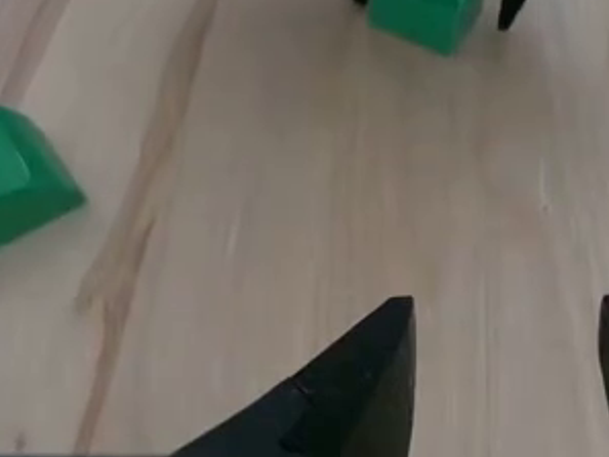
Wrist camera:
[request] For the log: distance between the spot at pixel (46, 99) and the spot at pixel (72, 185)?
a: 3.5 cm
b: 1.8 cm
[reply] a
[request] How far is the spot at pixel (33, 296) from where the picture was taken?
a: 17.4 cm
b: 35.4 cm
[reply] a
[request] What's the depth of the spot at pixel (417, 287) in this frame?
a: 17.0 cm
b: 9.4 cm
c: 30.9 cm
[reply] a
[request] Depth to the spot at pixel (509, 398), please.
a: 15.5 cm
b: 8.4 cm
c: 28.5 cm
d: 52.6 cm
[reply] a
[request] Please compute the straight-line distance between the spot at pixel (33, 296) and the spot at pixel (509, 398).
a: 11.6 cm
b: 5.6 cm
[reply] a
